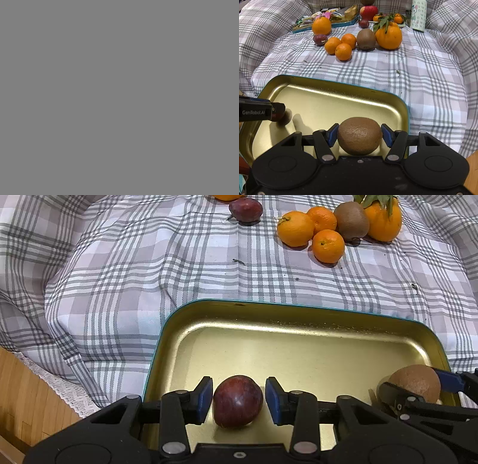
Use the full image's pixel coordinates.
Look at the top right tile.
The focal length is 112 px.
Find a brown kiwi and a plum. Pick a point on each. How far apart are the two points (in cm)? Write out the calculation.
Brown kiwi: pixel (359, 135), depth ≈ 10.3 cm
Plum: pixel (277, 118), depth ≈ 15.4 cm
Gap in the image plane ≈ 14.6 cm
Depth gap = 15.4 − 10.3 = 5.1 cm
Total distance = √(gap in the image plane² + depth gap²) = √(14.6² + 5.1²) = 15.5 cm
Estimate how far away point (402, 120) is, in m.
0.178
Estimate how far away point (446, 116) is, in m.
0.166
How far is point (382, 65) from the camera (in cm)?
22.9
